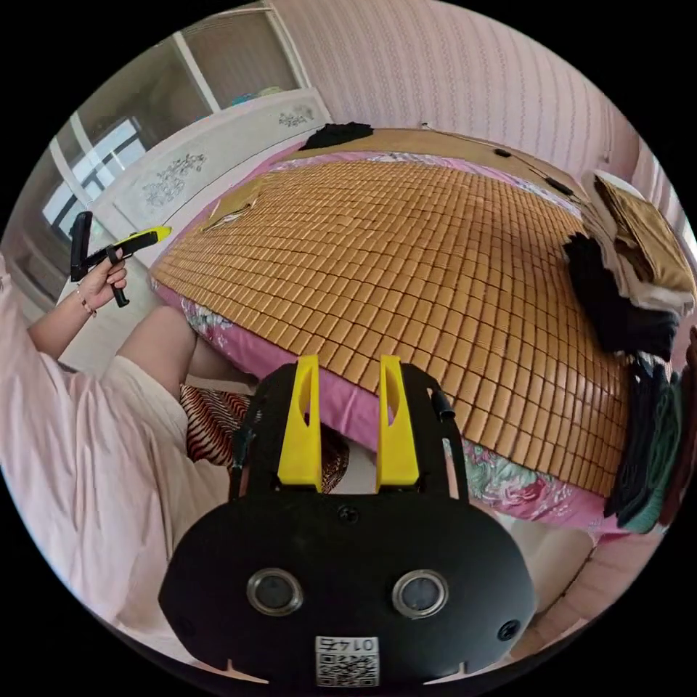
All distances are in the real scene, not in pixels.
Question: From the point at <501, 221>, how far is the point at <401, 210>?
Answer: Around 243 millimeters, point to point.

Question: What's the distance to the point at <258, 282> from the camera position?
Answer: Approximately 370 millimeters.

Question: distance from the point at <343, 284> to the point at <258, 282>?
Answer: They're about 181 millimeters apart.

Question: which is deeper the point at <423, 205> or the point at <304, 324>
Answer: The point at <423, 205>, by depth.

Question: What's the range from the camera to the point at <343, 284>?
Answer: The camera is 321 millimeters from the point at <343, 284>.

